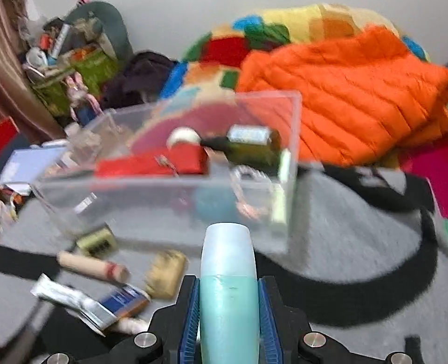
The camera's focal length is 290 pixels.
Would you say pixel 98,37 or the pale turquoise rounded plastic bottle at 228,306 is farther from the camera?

pixel 98,37

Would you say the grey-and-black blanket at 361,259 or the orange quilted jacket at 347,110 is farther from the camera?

orange quilted jacket

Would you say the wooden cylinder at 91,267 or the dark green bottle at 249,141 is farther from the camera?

dark green bottle

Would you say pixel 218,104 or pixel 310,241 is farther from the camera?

pixel 218,104

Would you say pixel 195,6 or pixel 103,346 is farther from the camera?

pixel 195,6

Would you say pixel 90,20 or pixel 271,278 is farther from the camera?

pixel 90,20

